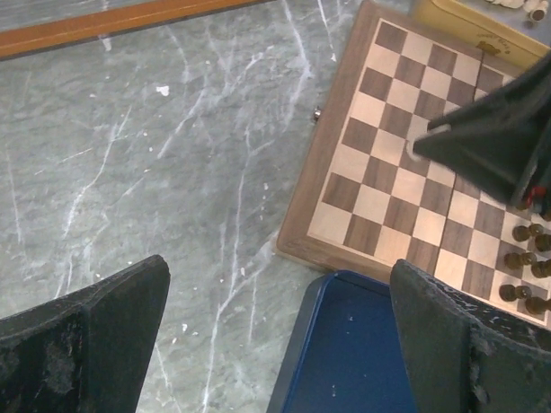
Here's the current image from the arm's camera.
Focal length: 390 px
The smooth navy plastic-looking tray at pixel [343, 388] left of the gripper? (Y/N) N
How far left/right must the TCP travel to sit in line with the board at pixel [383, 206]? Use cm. 8.7 centimetres right
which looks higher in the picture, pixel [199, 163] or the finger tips pixel [199, 163]
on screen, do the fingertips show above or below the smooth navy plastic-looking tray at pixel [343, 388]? above
